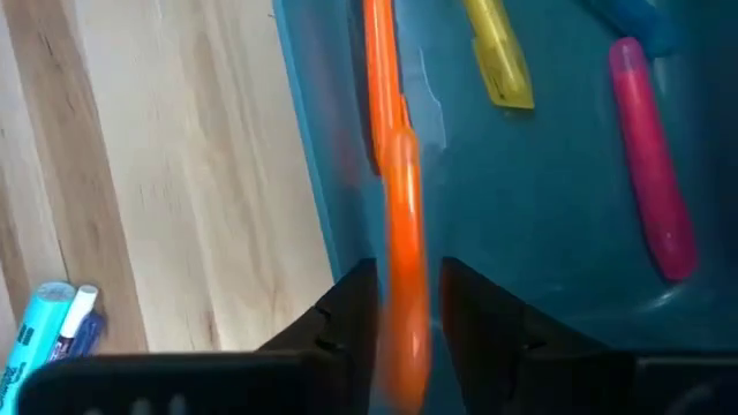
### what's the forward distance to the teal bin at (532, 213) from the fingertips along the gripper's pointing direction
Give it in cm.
I'd say 4.7 centimetres.

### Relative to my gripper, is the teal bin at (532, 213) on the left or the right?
Right, as far as I can tell.

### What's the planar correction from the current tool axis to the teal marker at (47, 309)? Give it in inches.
Move the gripper 7.1 inches to the left and 2.4 inches down.

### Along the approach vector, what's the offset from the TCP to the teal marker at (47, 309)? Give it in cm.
That'd be 6.4 centimetres.

